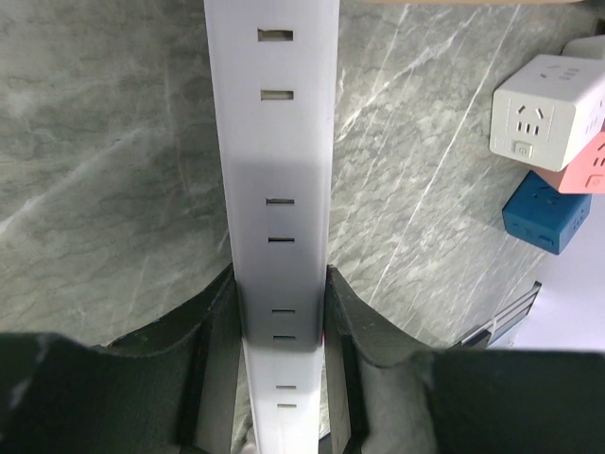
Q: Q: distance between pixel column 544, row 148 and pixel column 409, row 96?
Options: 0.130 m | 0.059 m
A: 0.130 m
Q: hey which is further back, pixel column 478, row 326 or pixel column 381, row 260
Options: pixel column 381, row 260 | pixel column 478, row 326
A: pixel column 478, row 326
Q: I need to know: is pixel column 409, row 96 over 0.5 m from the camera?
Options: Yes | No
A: No
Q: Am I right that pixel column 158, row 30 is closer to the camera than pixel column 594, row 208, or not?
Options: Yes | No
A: Yes
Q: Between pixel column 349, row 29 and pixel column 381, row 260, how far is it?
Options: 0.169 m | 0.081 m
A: 0.169 m
